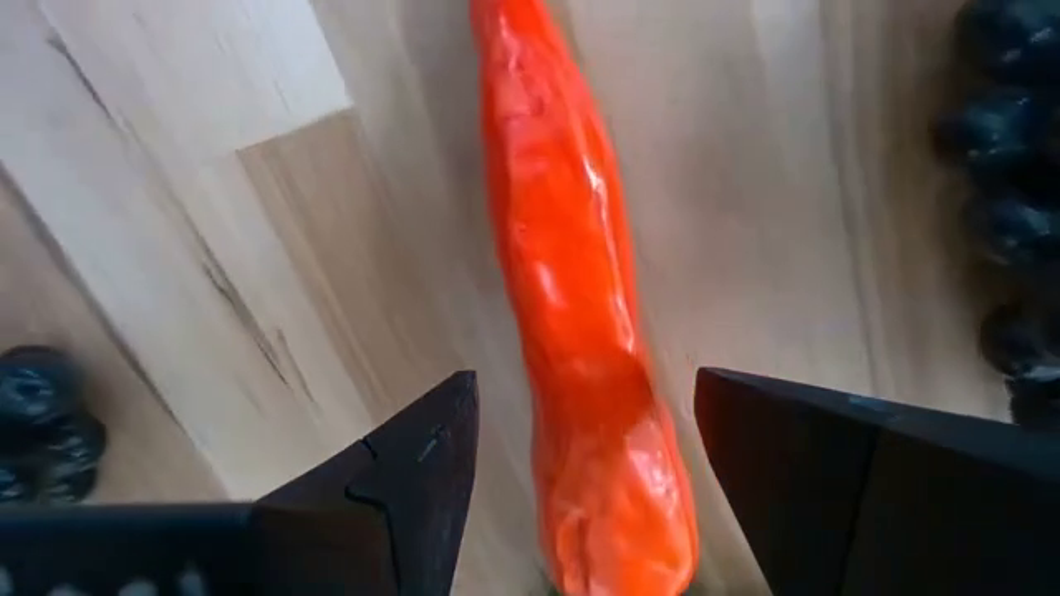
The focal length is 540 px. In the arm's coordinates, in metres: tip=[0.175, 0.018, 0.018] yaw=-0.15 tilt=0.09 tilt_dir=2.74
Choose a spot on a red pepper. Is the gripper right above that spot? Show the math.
Red pepper: pixel (616, 507)
Where the gripper would land: (592, 391)
Gap right in the image ≈ 0.006 m
Gap up in the image ≈ -0.024 m
Image right, in the arm's axes = (cos(yaw), sin(yaw)) = (cos(-0.15), sin(-0.15)) = (0.989, -0.149)
Image up, in the arm's axes = (-sin(yaw), cos(yaw)) = (0.149, 0.989)
Move = gap right × image right + gap up × image up = 0.006 × (0.989, -0.149) + (-0.024) × (0.149, 0.989) = (0.002, -0.025) m
Target = tip + move = (0.175, 0.018) + (0.002, -0.025) = (0.177, -0.007) m
Length of the move = √(0.002² + (-0.025)²) = 0.025 m
Lined up (within 0.02 m)? 0.025 ≥ 0.02, so no
